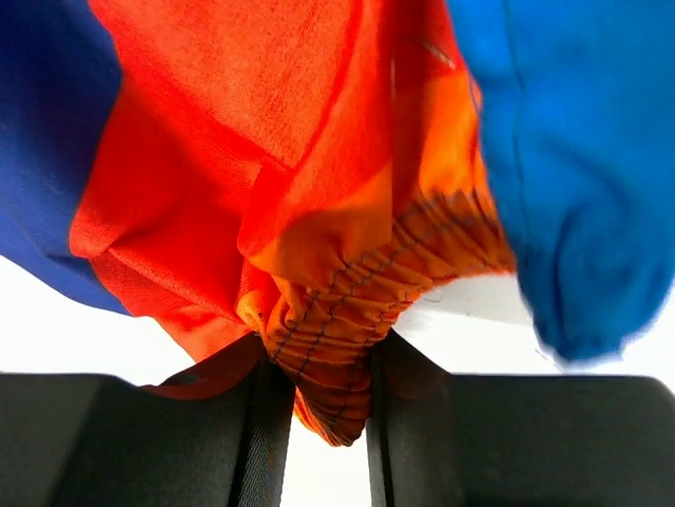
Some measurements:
> Tell me the distance from the viewpoint to point (116, 340). Report lengths in cm.
27.4 cm
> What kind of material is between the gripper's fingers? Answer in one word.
Fabric
> Quick one: depth of the gathered orange elastic waistband at (338, 350)? Report lengths in cm.
10.7 cm
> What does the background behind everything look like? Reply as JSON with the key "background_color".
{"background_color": "white"}
> Could you check which is nearer to the camera, point (462, 285) or point (320, 106)?
Point (320, 106)
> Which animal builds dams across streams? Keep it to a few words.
The beaver
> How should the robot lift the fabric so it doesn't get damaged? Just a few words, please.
Grip firmly, lift slowly, avoid snagging
